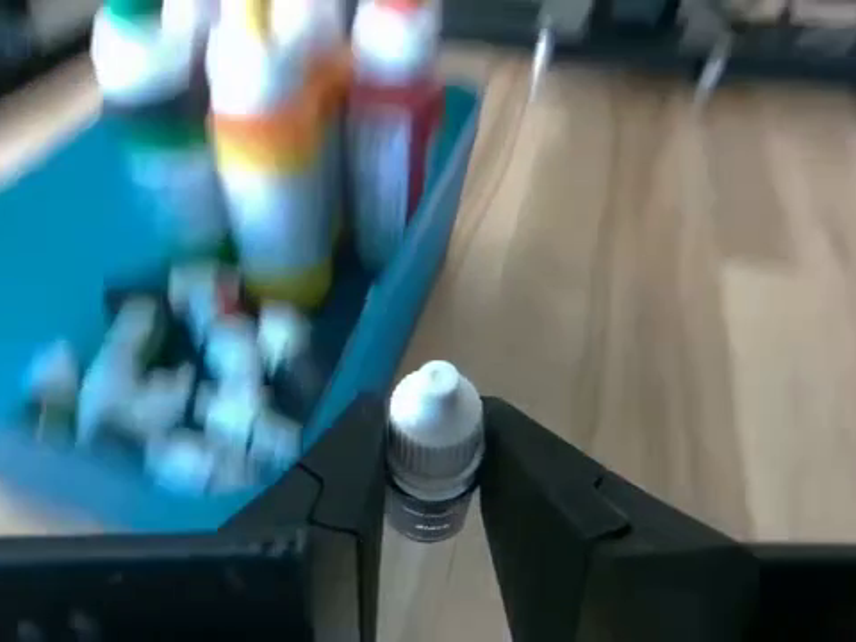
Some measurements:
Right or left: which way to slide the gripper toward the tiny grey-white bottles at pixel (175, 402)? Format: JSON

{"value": "left"}

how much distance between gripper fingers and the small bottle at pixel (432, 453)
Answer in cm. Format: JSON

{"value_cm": 2.3}

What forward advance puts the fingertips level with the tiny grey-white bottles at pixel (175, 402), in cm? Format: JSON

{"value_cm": 6.3}

